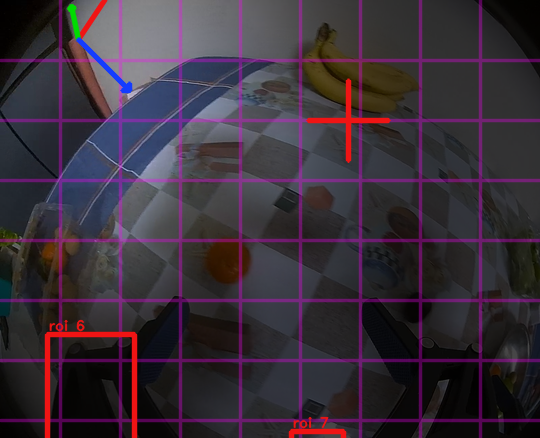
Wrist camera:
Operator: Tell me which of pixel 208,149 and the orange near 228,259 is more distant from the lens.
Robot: Pixel 208,149
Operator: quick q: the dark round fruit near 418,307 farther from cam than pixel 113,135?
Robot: No
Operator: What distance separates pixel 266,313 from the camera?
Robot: 16.6 cm
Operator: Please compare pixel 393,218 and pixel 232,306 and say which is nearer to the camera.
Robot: Pixel 232,306
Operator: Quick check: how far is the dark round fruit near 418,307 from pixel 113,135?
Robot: 50.4 cm
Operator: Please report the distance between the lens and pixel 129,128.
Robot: 26.4 cm
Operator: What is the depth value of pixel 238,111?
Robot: 25.6 cm
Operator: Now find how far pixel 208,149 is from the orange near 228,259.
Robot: 15.3 cm
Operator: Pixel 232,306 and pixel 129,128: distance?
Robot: 34.9 cm
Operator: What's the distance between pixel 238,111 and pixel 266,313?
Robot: 26.4 cm
